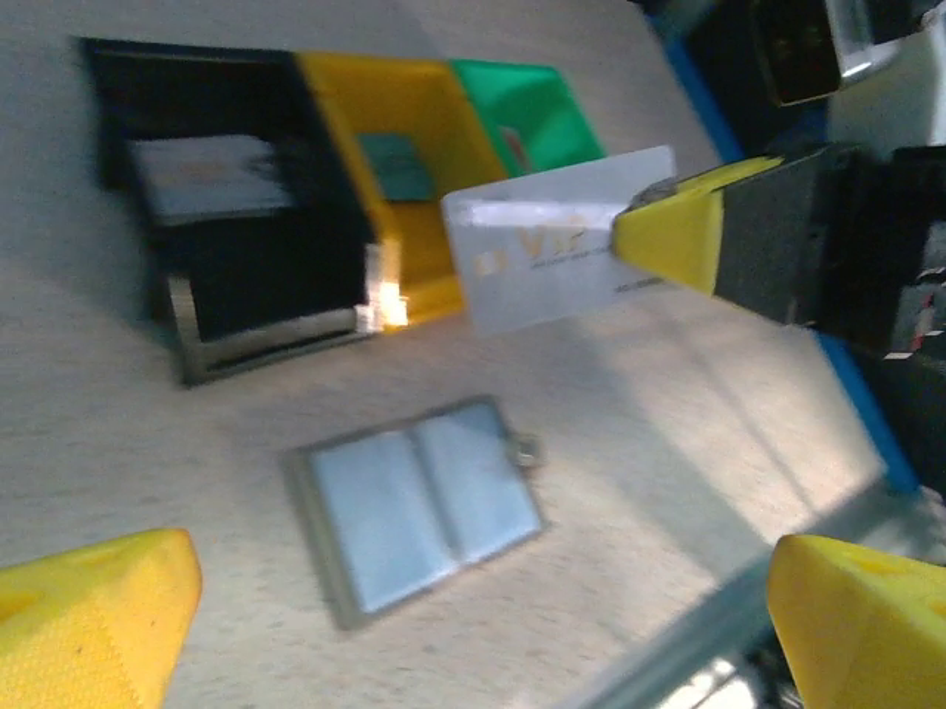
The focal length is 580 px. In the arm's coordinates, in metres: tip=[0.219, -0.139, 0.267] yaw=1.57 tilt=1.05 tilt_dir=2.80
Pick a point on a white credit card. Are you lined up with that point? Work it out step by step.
White credit card: pixel (540, 259)
Where the gripper would land if it went straight down: (227, 623)
Gap right in the image ≈ 0.055 m
Gap up in the image ≈ 0.118 m
Image right, in the arm's axes = (cos(yaw), sin(yaw)) = (cos(1.57), sin(1.57)) = (0.001, 1.000)
Image up, in the arm's axes = (-sin(yaw), cos(yaw)) = (-1.000, 0.001)
Move = gap right · image right + gap up · image up = 0.055 · (0.001, 1.000) + 0.118 · (-1.000, 0.001) = (-0.118, 0.055) m
Goal = tip + move = (0.219, -0.139) + (-0.118, 0.055) = (0.101, -0.084) m
Distance to move = √((-0.118)² + 0.055²) = 0.130 m
Lined up (within 0.02 m)? 0.130 ≥ 0.02, so no
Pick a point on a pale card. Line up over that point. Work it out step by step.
Pale card: pixel (207, 177)
Where the gripper would land if it went straight down: (227, 623)
Gap right in the image ≈ -0.068 m
Gap up in the image ≈ 0.258 m
Image right, in the arm's axes = (cos(yaw), sin(yaw)) = (cos(1.57), sin(1.57)) = (0.001, 1.000)
Image up, in the arm's axes = (-sin(yaw), cos(yaw)) = (-1.000, 0.001)
Move = gap right · image right + gap up · image up = -0.068 · (0.001, 1.000) + 0.258 · (-1.000, 0.001) = (-0.258, -0.068) m
Goal = tip + move = (0.219, -0.139) + (-0.258, -0.068) = (-0.039, -0.207) m
Distance to move = √((-0.258)² + (-0.068)²) = 0.267 m
Already lined up (within 0.02 m)? 0.267 ≥ 0.02, so no
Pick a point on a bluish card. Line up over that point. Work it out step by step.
Bluish card: pixel (392, 166)
Where the gripper would land if it went straight down: (227, 623)
Gap right in the image ≈ 0.054 m
Gap up in the image ≈ 0.329 m
Image right, in the arm's axes = (cos(yaw), sin(yaw)) = (cos(1.57), sin(1.57)) = (0.001, 1.000)
Image up, in the arm's axes = (-sin(yaw), cos(yaw)) = (-1.000, 0.001)
Move = gap right · image right + gap up · image up = 0.054 · (0.001, 1.000) + 0.329 · (-1.000, 0.001) = (-0.329, 0.054) m
Goal = tip + move = (0.219, -0.139) + (-0.329, 0.054) = (-0.110, -0.085) m
Distance to move = √((-0.329)² + 0.054²) = 0.333 m
Already lined up (within 0.02 m)? 0.333 ≥ 0.02, so no
